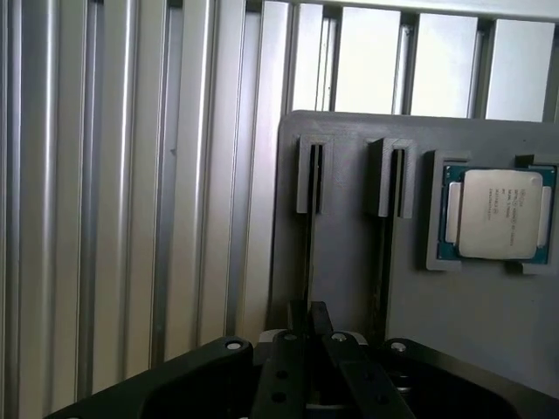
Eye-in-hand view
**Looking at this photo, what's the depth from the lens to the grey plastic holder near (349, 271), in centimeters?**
17.5 centimeters.

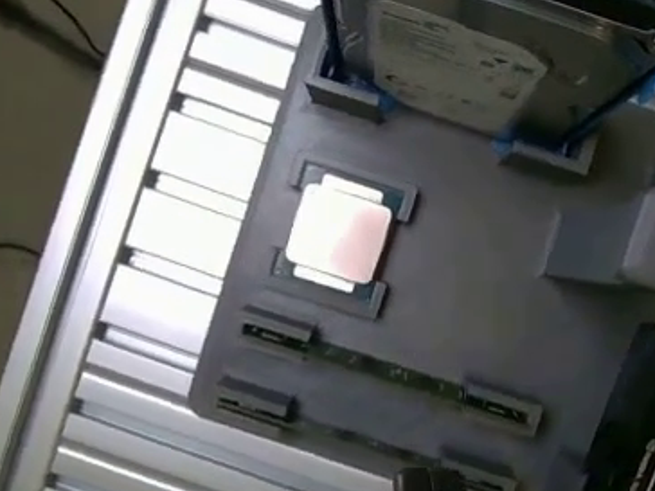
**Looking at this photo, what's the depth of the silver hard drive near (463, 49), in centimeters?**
23.4 centimeters.

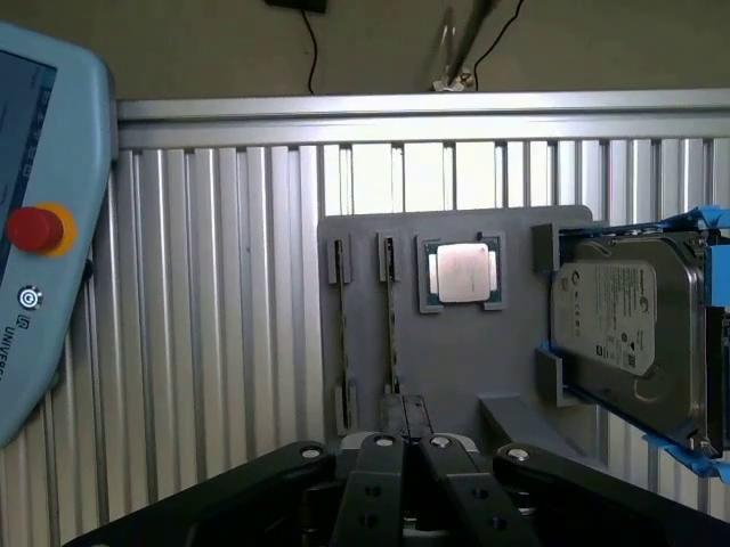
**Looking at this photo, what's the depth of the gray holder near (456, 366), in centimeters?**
34.1 centimeters.

